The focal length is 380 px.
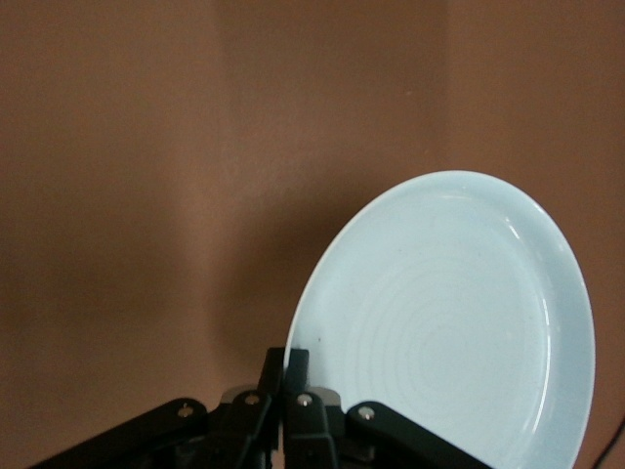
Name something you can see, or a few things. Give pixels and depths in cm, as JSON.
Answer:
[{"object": "plate", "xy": [459, 322], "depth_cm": 18.9}]

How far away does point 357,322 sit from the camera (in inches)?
6.73

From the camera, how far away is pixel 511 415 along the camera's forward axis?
0.659 feet

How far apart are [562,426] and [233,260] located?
215mm

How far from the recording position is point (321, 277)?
0.530ft

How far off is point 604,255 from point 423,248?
294mm

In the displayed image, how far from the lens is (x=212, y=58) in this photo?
25.1 centimetres

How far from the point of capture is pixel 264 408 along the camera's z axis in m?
0.114

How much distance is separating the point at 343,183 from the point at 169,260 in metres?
0.135

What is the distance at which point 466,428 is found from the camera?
19.1cm

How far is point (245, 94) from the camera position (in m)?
0.259

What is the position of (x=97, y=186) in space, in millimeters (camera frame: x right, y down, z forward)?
(-138, -32, 237)

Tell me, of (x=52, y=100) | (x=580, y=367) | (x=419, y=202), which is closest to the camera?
(x=419, y=202)

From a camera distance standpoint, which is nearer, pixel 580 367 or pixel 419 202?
pixel 419 202

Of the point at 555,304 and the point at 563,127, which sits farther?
the point at 563,127

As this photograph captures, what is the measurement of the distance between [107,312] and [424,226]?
0.672ft

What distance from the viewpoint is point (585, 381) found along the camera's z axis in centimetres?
19.9

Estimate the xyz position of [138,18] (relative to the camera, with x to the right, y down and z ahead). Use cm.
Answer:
(-11.2, -13.8, 23.7)
